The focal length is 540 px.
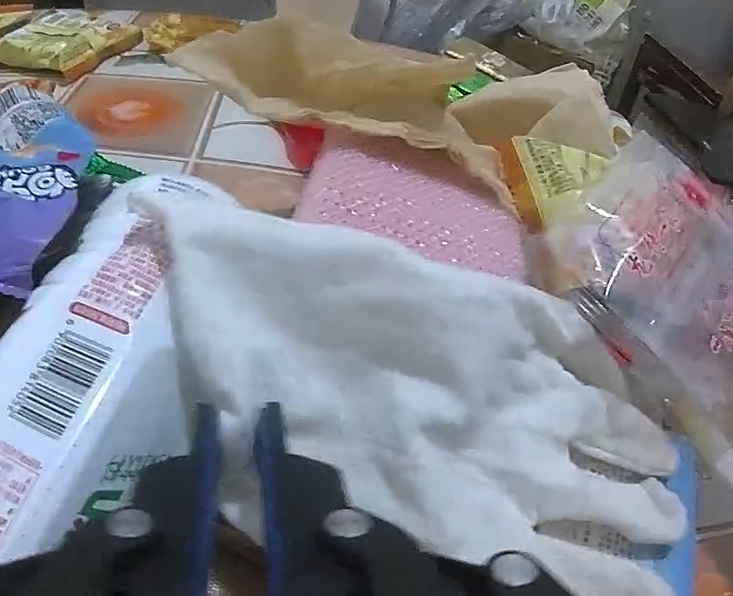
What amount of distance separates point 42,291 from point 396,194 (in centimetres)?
11.5

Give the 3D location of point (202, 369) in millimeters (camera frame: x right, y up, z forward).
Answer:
(-38, -17, 123)

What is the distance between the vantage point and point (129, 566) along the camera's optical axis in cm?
6.6

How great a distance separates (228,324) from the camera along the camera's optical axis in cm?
12.6

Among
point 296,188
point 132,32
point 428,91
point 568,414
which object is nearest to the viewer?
point 568,414

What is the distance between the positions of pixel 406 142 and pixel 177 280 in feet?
0.346

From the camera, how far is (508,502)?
0.140 m

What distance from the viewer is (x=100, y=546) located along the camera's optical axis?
66 millimetres

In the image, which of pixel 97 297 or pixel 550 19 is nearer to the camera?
pixel 97 297

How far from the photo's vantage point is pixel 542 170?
200 millimetres

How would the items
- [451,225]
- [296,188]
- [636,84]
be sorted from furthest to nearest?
[636,84], [296,188], [451,225]

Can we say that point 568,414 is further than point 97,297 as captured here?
Yes

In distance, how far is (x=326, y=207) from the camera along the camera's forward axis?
0.563 ft

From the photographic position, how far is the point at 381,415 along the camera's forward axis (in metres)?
0.138

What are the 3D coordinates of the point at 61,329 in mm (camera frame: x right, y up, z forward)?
(-73, -8, 116)

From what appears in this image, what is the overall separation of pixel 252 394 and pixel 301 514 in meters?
0.044

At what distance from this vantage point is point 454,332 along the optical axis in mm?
141

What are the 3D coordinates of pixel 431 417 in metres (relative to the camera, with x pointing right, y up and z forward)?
(0.018, -0.031, 0.138)

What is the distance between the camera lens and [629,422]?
0.164 metres

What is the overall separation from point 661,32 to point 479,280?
182.2 centimetres

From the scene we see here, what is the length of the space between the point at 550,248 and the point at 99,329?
0.137 meters

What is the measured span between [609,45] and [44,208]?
5.850ft

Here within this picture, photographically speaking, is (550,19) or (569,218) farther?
(550,19)
